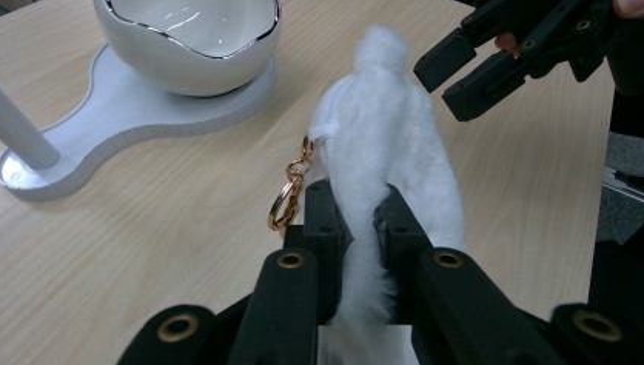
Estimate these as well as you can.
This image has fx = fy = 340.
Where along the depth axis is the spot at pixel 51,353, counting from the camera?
~7.2 inches
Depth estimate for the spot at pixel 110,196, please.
~9.5 inches
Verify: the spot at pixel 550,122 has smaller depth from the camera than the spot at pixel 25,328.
no
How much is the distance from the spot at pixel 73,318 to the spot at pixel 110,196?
~3.3 inches
